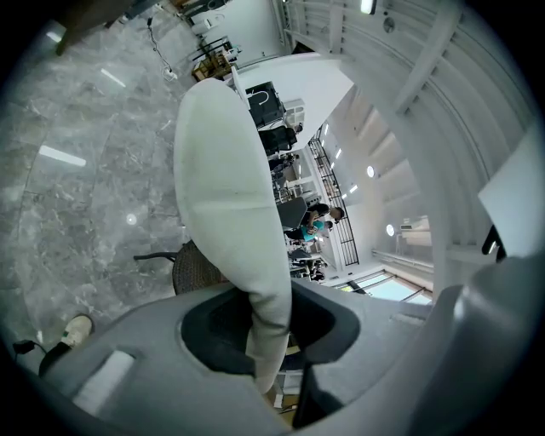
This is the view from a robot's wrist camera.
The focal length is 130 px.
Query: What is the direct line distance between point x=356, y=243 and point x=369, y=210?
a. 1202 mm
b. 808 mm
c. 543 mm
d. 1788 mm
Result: d.
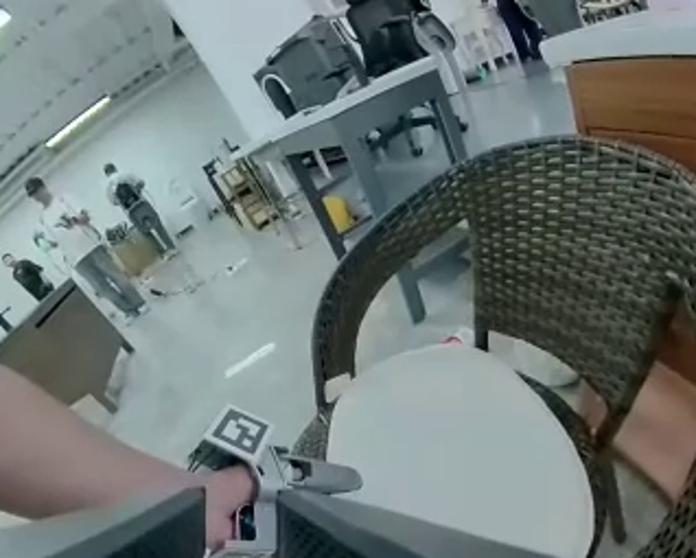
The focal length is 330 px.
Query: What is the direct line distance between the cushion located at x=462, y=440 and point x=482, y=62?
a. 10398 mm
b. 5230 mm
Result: b.
